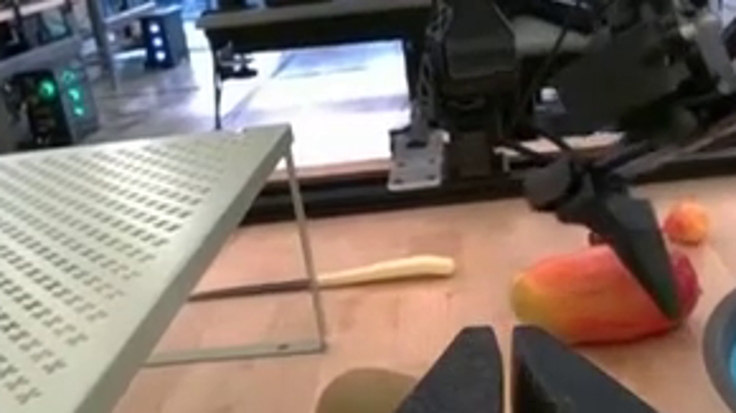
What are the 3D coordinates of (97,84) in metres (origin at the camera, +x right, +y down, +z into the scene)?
(-1.551, -0.703, 4.846)

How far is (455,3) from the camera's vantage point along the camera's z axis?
0.708 m

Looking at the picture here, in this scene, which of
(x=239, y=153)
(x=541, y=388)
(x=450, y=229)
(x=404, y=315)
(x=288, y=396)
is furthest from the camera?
(x=450, y=229)

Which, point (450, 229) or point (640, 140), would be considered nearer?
point (640, 140)

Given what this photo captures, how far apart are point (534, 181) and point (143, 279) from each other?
22.3 cm

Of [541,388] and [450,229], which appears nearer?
[541,388]

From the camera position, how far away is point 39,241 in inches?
14.29

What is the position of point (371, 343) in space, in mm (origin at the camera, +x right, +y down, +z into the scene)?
(3, 92, 552)

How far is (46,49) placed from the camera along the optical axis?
443.5 cm

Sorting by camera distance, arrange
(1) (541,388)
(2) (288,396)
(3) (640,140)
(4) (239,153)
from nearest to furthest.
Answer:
(1) (541,388) < (3) (640,140) < (4) (239,153) < (2) (288,396)

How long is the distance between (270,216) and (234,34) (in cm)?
60.0

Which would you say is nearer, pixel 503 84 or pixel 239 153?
pixel 239 153

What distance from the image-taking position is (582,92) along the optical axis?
14.44 inches

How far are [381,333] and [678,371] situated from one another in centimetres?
19.6

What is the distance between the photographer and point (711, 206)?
26.83 inches

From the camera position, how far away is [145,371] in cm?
56.3

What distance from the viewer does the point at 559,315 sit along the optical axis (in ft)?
1.596

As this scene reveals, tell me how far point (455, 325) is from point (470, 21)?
0.291 meters

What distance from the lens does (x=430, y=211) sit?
76.5 cm

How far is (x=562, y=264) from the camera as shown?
501 millimetres

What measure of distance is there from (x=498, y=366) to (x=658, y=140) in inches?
13.30

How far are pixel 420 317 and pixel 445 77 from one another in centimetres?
25.5

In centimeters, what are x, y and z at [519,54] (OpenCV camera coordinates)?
(14.0, -14.0, 75.0)
